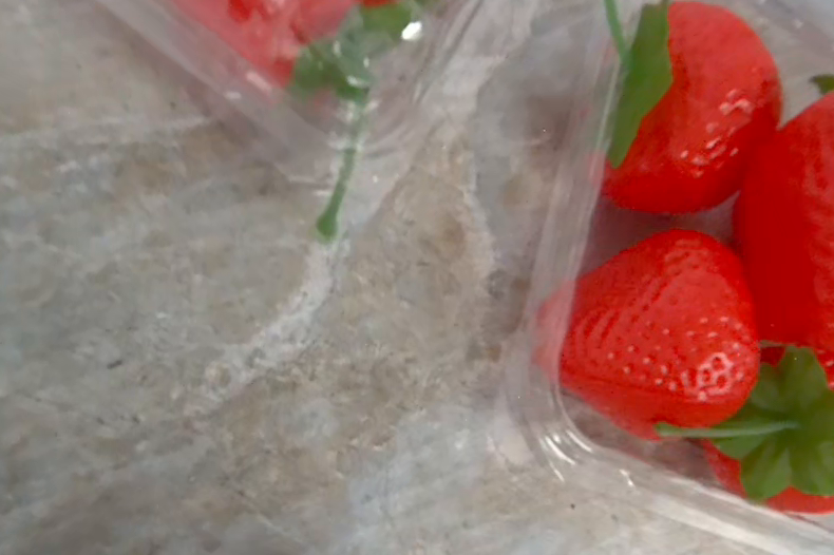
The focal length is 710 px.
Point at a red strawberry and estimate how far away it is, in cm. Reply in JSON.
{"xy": [661, 331], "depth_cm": 13.3}
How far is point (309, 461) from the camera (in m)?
0.139
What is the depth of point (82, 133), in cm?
12.9
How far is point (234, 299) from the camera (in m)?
0.136
